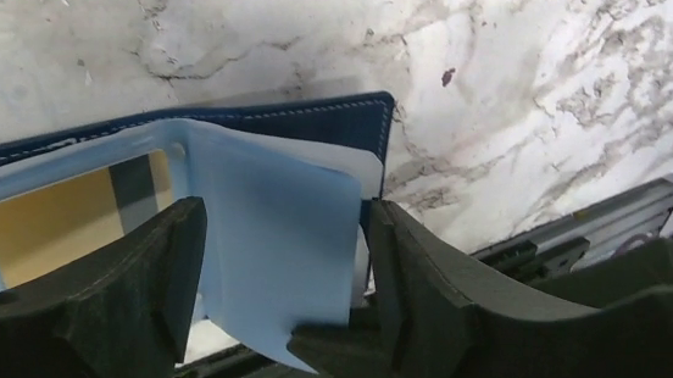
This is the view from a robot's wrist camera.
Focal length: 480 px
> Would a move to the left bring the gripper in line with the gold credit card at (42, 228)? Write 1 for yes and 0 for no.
1
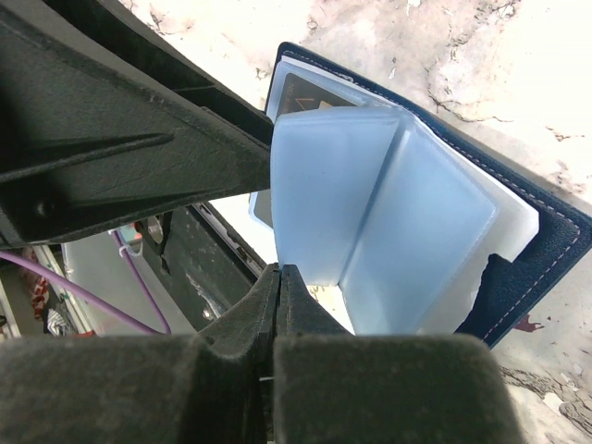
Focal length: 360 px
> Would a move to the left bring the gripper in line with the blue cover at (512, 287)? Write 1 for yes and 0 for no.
0
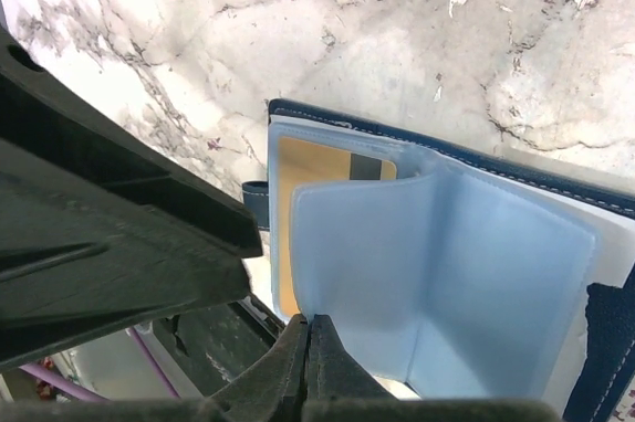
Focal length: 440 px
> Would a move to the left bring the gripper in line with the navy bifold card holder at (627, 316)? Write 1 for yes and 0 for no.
0
